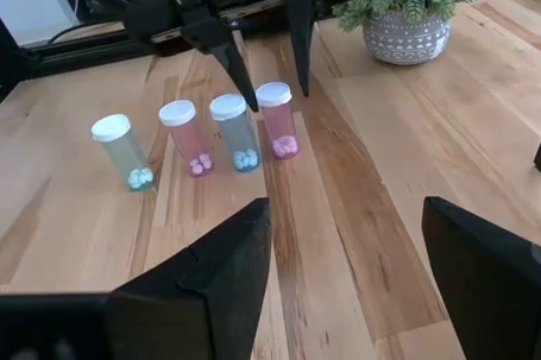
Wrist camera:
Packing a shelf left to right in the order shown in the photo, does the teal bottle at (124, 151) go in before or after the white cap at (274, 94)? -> before
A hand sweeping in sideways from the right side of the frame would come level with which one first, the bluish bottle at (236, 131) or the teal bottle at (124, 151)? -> the bluish bottle
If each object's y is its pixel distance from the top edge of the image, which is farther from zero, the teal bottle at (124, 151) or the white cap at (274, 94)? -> the teal bottle
